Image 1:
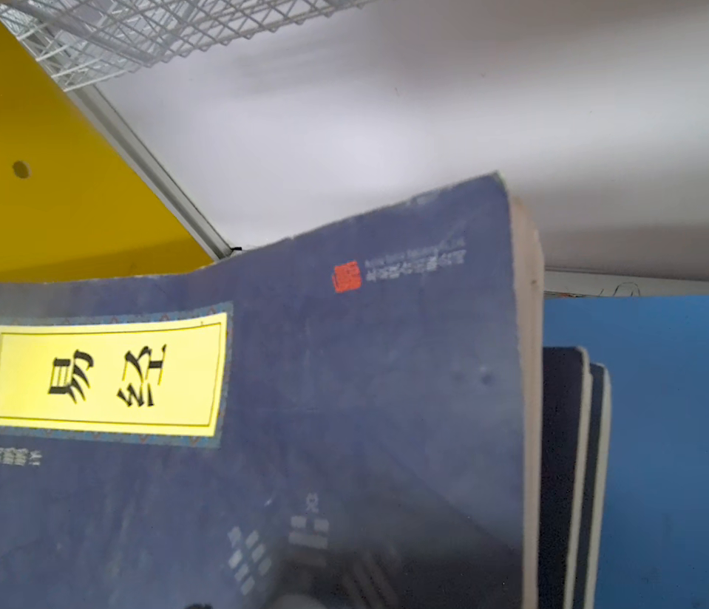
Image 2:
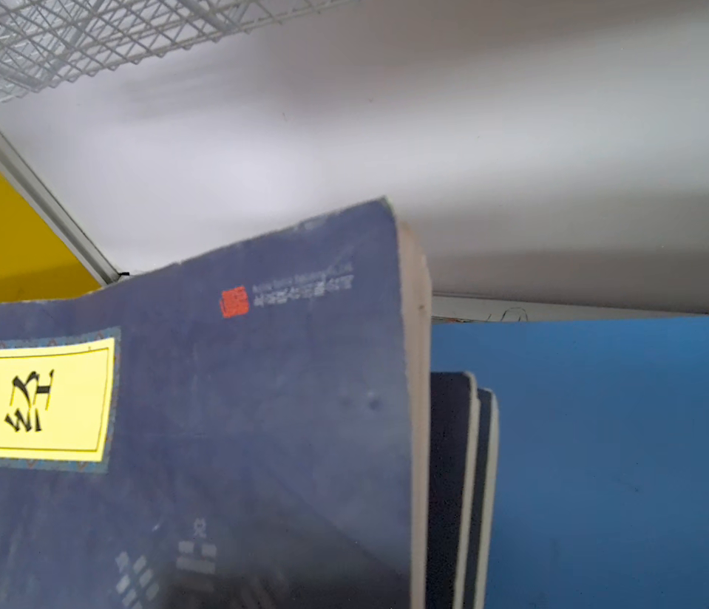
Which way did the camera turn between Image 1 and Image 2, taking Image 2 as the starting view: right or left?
left
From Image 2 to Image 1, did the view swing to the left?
yes
